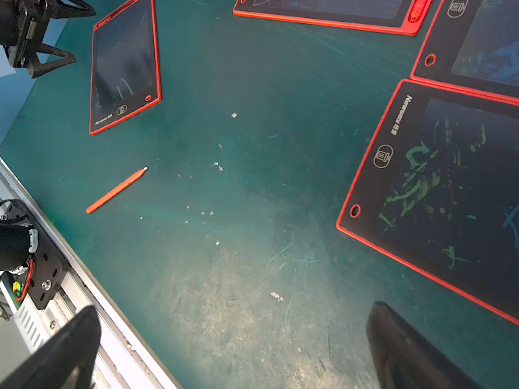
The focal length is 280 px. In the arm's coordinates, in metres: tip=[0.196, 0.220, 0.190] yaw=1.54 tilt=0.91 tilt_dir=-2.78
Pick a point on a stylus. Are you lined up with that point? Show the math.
Stylus: at (131, 179)
Where the gripper would land if lowered straight down: (325, 298)
Offset right in the picture ≈ -0.245 m
Offset up in the picture ≈ 0.135 m
Picture right, in the arm's axes = (cos(yaw), sin(yaw)) = (cos(1.54), sin(1.54)) = (0.031, 1.000)
Picture up, in the arm's axes = (-sin(yaw), cos(yaw)) = (-1.000, 0.031)
Move = offset right · picture right + offset up · picture up = -0.245 · (0.031, 1.000) + 0.135 · (-1.000, 0.031) = (-0.143, -0.241) m
Target = tip + move = (0.196, 0.220) + (-0.143, -0.241) = (0.053, -0.021) m
Length of the move = √((-0.143)² + (-0.241)²) = 0.280 m
Lined up (within 0.02 m)? 0.280 ≥ 0.02, so no
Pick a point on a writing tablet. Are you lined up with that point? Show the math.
Writing tablet: at (487, 195)
Where the gripper would land if lowered straight down: (325, 298)
Offset right in the picture ≈ 0.128 m
Offset up in the picture ≈ 0.072 m
Picture right, in the arm's axes = (cos(yaw), sin(yaw)) = (cos(1.54), sin(1.54)) = (0.031, 1.000)
Picture up, in the arm's axes = (-sin(yaw), cos(yaw)) = (-1.000, 0.031)
Move = offset right · picture right + offset up · picture up = 0.128 · (0.031, 1.000) + 0.072 · (-1.000, 0.031) = (-0.068, 0.130) m
Target = tip + move = (0.196, 0.220) + (-0.068, 0.130) = (0.128, 0.350) m
Length of the move = √((-0.068)² + 0.130²) = 0.147 m
Lined up (within 0.02 m)? 0.147 ≥ 0.02, so no
